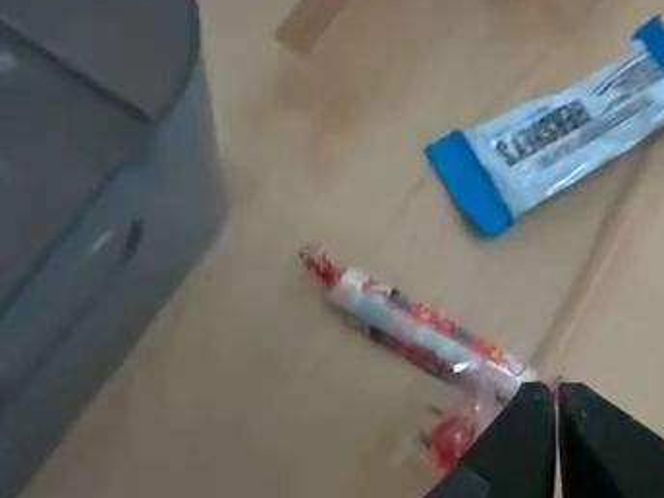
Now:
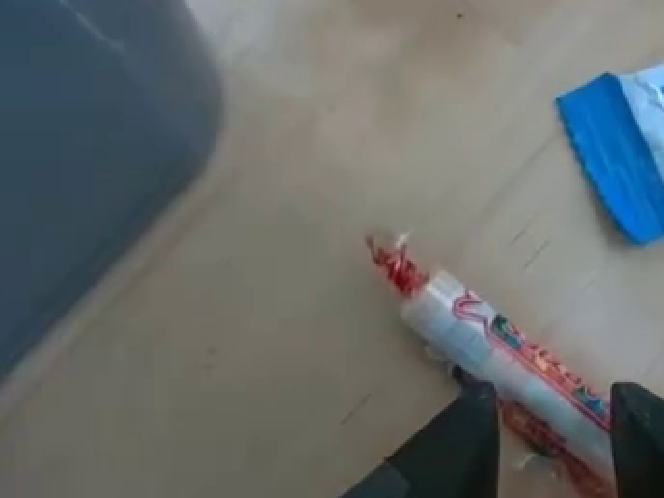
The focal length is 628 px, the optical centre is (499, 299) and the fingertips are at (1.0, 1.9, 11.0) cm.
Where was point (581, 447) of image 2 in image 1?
[459, 364]
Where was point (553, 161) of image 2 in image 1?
[428, 188]
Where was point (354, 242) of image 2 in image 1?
[291, 256]
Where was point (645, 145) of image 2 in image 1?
[486, 173]
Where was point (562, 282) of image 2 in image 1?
[443, 267]
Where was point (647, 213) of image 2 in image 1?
[494, 215]
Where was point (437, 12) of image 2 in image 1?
[336, 97]
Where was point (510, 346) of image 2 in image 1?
[403, 308]
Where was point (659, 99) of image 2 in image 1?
[491, 143]
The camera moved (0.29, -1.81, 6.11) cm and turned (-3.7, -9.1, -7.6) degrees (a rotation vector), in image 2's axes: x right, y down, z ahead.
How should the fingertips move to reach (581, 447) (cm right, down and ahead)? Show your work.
In image 1: (459, 364)
Lens distortion: small
Corrected for the turn = (459, 364) rotated by (3.7, 9.1, 7.6) degrees = (553, 324)
Parallax in y = 324 - 447 = -123 px
Pixels from centre = 324 - 299 = 25 px
Depth = (focal length × move down - pixels from centre × move ahead) / parallax = (628 × (-1.81) - 25 × 6.11) / (-123) = (-1136.68 - 152.75) / (-123) = -1289.43 / (-123) = 10.5 cm
Right of the camera = (x - centre x) × depth / focal length = (581 - 499) × 10.5 / 628 = 1.4 cm
Down from the camera = (y - centre y) × depth / focal length = (447 - 299) × 10.5 / 628 = 2.5 cm
From the fingertips = (right, down, depth) - fingertips = (1.4, 2.5, 10.5) - (1.0, 1.9, 11.0) = (0.4, 0.6, -0.5) cm
Between the fingers? yes
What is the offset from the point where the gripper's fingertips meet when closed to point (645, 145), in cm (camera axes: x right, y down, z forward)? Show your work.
In image 1: (486, 173)
Lens distortion: small
Corrected for the turn = (486, 173) rotated by (3.7, 9.1, 7.6) degrees = (607, 135)
Parallax in x = 607 - 645 = -38 px
Pixels from centre = 607 - 499 = 108 px
Depth = (focal length × move right - pixels from centre × move ahead) / parallax = (628 × 0.29 - 108 × 6.11) / (-38) = (182.12 - 659.88) / (-38) = -477.76 / (-38) = 12.6 cm
Right of the camera = (x - centre x) × depth / focal length = (645 - 499) × 12.6 / 628 = 2.9 cm
Down from the camera = (y - centre y) × depth / focal length = (145 - 299) × 12.6 / 628 = -3.1 cm
From the fingertips = (right, down, depth) - fingertips = (2.9, -3.1, 12.6) - (1.0, 1.9, 11.0) = (1.9, -5.0, 1.6) cm
Between the fingers? no
